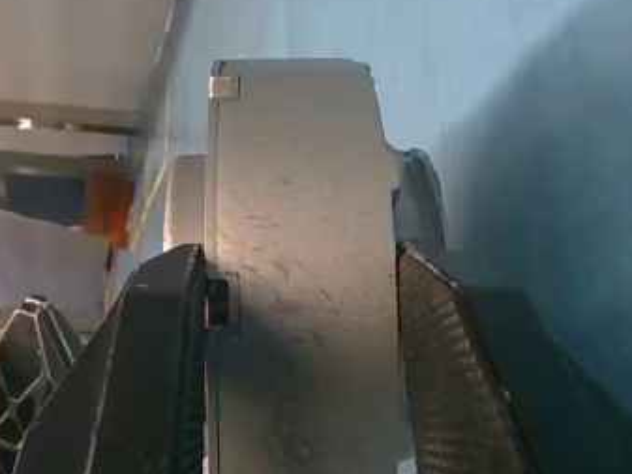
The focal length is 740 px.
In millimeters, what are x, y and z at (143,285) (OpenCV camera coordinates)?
(-19, 5, 80)

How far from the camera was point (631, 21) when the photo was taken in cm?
13.9

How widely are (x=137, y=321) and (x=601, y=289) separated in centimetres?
9.6

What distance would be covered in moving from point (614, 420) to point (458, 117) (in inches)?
5.42

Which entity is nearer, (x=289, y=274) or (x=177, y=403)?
(x=177, y=403)

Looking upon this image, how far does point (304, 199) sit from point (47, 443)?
0.05m

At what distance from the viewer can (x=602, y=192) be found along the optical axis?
0.14 meters

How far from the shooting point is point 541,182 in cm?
16.2

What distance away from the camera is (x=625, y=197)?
138 mm

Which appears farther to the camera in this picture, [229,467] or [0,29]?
[0,29]

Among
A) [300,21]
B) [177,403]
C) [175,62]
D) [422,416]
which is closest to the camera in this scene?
[177,403]

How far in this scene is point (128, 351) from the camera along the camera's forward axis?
7.3cm

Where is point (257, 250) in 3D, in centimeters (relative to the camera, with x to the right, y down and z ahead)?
(-0.8, 0.2, 9.6)

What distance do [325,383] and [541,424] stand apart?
0.03m

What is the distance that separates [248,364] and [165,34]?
0.82 meters

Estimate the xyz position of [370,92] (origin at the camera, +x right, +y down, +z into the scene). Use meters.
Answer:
(0.008, -0.022, 0.111)

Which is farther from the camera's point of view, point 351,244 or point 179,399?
point 351,244

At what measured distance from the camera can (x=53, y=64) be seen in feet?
2.98

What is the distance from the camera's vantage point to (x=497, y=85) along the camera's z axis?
18.2 cm

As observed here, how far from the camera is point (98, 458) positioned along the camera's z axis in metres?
0.06

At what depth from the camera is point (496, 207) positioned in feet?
0.59

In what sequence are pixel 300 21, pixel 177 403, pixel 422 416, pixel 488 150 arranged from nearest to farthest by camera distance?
pixel 177 403, pixel 422 416, pixel 488 150, pixel 300 21
